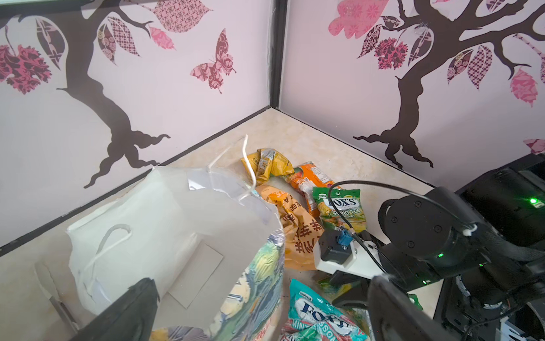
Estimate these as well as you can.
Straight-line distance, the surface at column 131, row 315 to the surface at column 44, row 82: 0.57 metres.
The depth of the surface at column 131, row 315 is 0.08 metres.
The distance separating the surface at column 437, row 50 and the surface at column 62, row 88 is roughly 0.87 metres.
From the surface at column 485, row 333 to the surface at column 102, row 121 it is 0.88 metres.
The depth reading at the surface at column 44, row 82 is 0.41 metres.
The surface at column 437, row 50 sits 0.56 metres from the camera.
